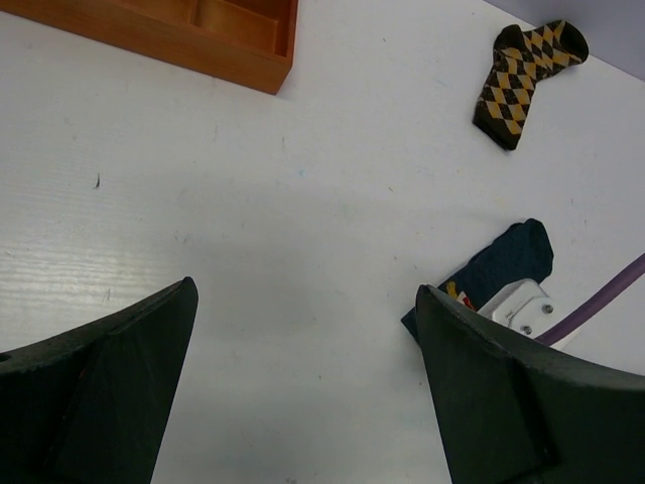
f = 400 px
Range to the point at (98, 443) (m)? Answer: Approximately 0.086 m.
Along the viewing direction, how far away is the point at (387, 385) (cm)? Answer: It's roughly 37.3 cm from the lens.
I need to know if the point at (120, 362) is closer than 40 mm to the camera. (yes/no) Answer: no
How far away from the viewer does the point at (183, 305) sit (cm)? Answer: It's about 13.6 cm away.
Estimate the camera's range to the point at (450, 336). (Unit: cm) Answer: Its depth is about 11.0 cm.
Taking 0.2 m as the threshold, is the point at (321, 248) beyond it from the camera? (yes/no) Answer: yes
